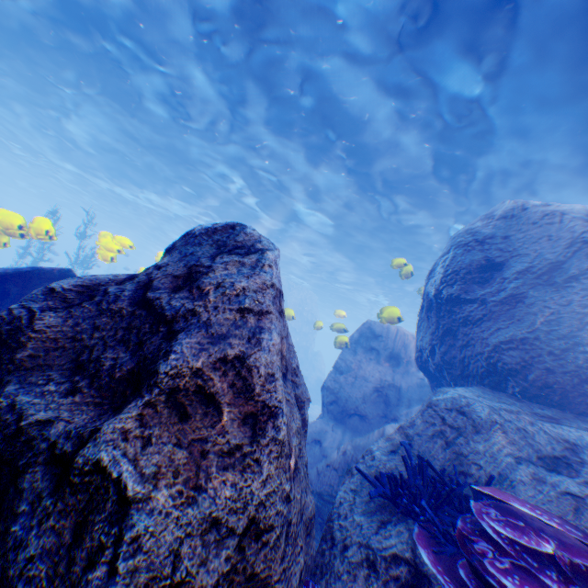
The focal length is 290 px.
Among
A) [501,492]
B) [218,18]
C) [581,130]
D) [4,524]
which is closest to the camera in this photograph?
[4,524]

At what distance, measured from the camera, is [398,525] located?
2.60 metres

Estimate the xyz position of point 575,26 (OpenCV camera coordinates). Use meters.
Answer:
(5.96, -5.67, 6.22)

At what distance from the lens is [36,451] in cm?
131

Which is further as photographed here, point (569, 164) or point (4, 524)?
point (569, 164)

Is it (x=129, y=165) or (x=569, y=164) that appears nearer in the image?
(x=569, y=164)

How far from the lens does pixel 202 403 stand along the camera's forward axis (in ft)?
5.37

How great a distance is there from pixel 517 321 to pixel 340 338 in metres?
6.22

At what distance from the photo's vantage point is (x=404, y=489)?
2.67 meters

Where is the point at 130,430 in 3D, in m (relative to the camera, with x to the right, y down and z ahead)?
(-0.74, 0.62, 1.33)

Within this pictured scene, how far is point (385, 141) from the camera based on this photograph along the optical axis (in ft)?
35.9

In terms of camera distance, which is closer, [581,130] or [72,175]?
[581,130]

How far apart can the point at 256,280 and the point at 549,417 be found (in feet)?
13.5

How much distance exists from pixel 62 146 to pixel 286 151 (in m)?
19.9

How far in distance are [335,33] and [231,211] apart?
1588cm

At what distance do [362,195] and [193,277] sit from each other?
13996mm

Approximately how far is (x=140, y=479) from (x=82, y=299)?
131cm

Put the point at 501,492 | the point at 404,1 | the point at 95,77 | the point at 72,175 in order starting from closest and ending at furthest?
the point at 501,492, the point at 404,1, the point at 95,77, the point at 72,175

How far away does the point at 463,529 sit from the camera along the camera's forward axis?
2.15 metres

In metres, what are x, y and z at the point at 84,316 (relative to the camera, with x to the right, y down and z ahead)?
(-1.35, 0.15, 1.90)

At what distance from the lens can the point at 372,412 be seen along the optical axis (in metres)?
8.72

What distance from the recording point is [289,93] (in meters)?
10.4

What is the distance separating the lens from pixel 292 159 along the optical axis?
1389 centimetres
